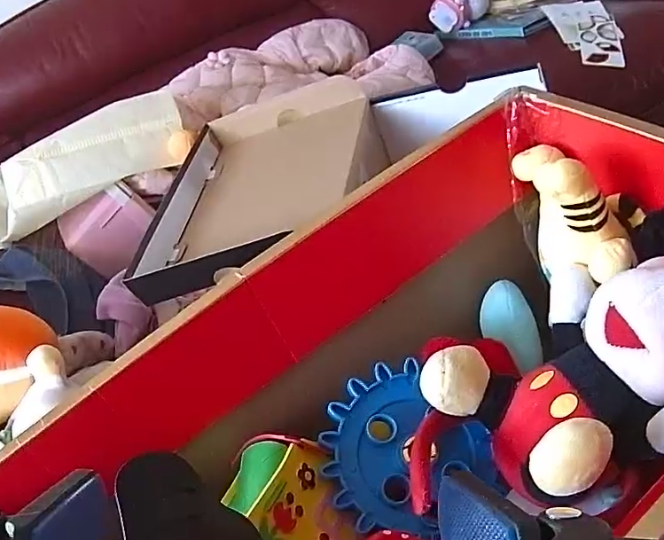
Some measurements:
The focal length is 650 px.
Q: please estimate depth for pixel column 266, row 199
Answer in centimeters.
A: 74.1 centimeters
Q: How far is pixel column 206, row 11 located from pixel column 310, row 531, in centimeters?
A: 126.6 centimeters
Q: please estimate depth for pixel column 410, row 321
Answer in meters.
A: 0.453 meters
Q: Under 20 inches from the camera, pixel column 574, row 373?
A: yes
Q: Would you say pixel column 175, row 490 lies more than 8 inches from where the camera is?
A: yes
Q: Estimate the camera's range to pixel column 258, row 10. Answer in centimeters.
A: 143.1 centimeters
